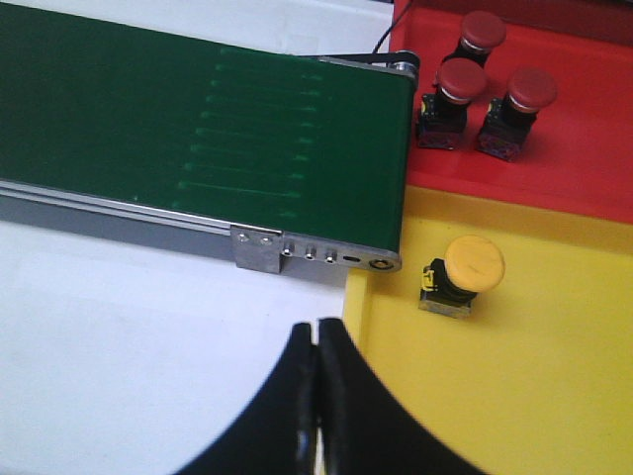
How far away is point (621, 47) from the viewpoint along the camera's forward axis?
0.509 m

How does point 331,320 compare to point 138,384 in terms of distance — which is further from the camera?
point 138,384

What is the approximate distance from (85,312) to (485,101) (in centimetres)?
39.0

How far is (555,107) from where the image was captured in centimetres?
46.7

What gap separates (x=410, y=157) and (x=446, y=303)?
0.143 meters

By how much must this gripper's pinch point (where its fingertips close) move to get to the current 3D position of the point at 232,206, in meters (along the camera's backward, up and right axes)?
(-0.202, 0.045, -0.056)

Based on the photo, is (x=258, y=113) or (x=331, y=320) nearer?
(x=331, y=320)

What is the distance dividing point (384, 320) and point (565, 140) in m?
0.247

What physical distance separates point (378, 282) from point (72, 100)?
0.844 feet

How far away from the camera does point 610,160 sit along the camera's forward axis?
44.3cm

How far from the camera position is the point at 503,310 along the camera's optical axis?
37.4 centimetres

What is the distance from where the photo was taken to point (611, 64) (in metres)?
0.497

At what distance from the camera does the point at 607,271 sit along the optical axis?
0.394 metres

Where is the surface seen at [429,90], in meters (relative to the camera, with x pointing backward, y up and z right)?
(-0.468, 0.129, 0.111)

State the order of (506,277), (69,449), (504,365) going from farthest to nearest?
(506,277), (504,365), (69,449)

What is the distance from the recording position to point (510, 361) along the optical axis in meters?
0.356

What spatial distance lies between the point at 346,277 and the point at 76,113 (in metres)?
0.227

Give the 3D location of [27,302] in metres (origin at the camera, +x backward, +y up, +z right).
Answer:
(-0.351, -0.054, -0.204)

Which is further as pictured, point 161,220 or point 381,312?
point 381,312

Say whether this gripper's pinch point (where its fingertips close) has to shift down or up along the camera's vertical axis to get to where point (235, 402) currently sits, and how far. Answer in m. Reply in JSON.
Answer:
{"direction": "down", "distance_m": 0.088}

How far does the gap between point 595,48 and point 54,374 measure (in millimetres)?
571

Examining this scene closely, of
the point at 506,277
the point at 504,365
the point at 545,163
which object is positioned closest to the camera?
the point at 504,365

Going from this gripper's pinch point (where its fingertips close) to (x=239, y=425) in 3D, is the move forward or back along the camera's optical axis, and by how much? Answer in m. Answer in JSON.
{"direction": "back", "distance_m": 0.043}

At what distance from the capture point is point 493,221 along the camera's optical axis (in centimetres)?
39.8

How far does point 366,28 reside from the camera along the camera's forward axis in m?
0.499

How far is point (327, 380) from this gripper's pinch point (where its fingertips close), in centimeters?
2.9

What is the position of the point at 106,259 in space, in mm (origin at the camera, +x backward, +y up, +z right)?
(-369, -25, -156)
